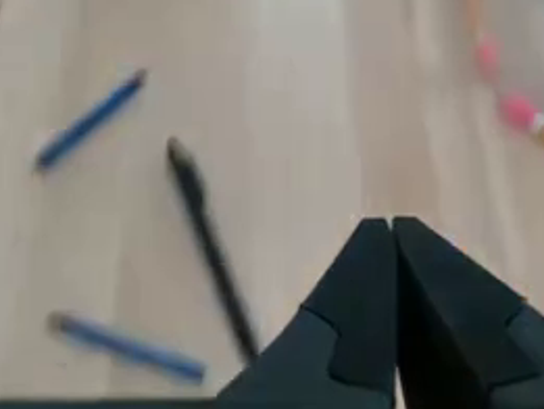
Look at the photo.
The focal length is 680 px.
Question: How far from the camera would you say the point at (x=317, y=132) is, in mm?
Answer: 430

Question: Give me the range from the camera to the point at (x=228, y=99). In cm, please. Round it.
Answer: 44

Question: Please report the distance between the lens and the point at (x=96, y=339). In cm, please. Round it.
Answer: 37

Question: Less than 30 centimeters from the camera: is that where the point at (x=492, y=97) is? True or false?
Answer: False

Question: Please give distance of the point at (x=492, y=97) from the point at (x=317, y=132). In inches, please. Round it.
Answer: 5

